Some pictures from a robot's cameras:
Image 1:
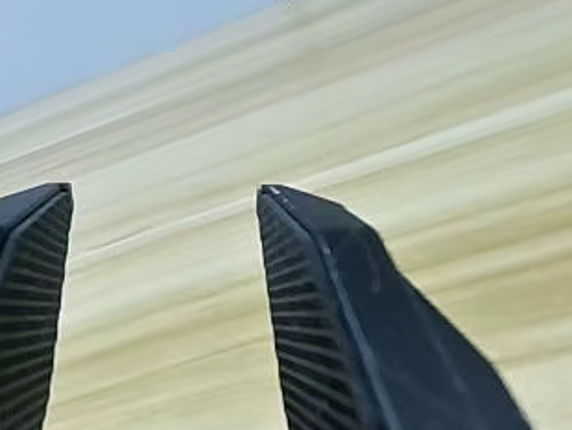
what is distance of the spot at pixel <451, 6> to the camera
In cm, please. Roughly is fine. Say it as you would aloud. Forty-nine centimetres.
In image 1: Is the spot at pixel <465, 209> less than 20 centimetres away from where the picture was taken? Nope.
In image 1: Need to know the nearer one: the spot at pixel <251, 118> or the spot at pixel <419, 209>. The spot at pixel <419, 209>.
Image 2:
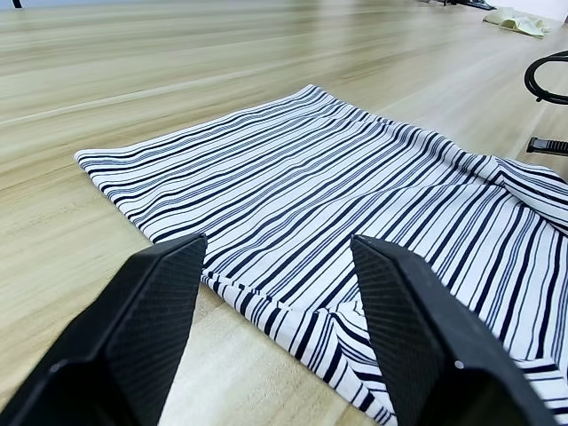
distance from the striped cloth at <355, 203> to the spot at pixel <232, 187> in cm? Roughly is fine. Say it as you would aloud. Eleven centimetres.
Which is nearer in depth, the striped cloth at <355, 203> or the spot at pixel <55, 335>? The spot at pixel <55, 335>.
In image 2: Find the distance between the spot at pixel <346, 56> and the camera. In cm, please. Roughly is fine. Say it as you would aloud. Fifty-five centimetres.
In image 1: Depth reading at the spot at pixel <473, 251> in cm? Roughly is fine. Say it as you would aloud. Twenty-two centimetres.
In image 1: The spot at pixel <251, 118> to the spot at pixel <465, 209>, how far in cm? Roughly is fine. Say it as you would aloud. Twenty-two centimetres.
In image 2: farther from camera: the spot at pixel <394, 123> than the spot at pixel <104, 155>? Yep.
